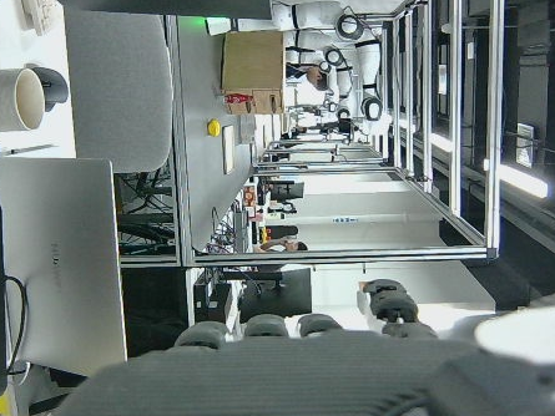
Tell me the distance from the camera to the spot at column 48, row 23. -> 95.3 cm
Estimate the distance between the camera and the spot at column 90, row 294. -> 86.0 cm
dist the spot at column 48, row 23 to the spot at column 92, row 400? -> 97.9 cm
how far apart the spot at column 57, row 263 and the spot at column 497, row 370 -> 86.3 cm
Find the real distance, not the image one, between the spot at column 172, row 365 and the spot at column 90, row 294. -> 79.6 cm
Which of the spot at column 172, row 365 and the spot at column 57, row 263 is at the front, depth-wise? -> The spot at column 172, row 365
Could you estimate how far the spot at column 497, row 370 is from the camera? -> 8.4 cm
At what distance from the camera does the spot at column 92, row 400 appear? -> 10.4 cm
